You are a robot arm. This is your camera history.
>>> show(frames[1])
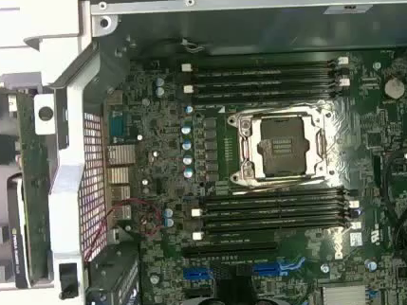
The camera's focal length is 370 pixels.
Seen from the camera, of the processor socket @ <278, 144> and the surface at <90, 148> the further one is the processor socket @ <278, 144>.
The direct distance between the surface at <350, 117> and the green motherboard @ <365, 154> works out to 4 cm.
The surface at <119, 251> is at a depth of 34 cm.
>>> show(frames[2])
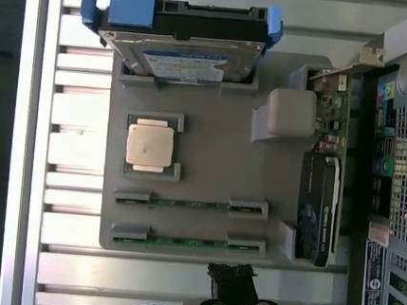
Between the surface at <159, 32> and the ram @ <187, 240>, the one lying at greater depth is the ram @ <187, 240>.
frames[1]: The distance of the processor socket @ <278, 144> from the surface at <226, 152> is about 5 cm.
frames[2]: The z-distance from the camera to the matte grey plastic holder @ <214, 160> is 37 cm.
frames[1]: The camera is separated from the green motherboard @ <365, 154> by 36 cm.
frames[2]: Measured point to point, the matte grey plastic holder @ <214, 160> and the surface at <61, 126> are 16 cm apart.
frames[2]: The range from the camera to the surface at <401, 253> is 30 cm.
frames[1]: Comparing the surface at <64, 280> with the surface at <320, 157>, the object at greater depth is the surface at <320, 157>.
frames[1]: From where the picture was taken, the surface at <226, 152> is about 36 cm away.
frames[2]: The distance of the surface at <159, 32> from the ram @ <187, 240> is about 21 cm.
